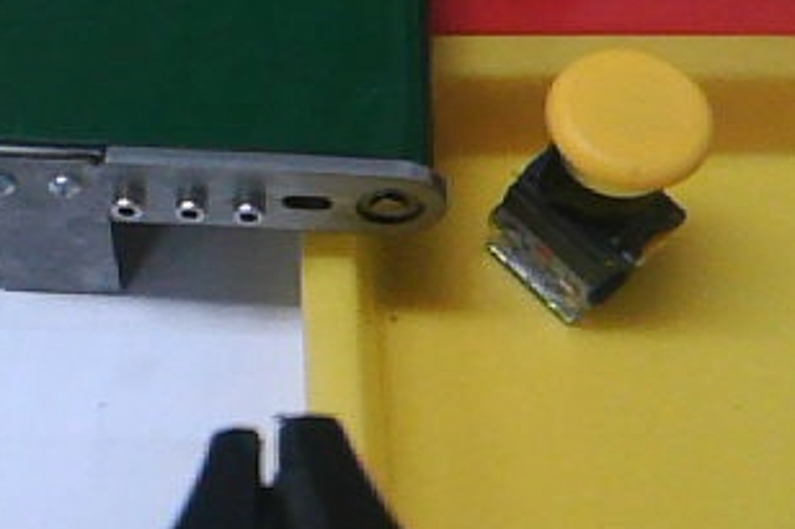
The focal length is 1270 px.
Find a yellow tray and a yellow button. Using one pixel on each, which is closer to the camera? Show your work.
Yellow tray: at (770, 514), depth ≈ 32.3 cm
Yellow button: at (625, 117), depth ≈ 29.3 cm
Depths: 29.3 < 32.3
Closer: yellow button
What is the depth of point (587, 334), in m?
0.35
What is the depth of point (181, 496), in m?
0.33
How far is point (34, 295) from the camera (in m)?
0.35
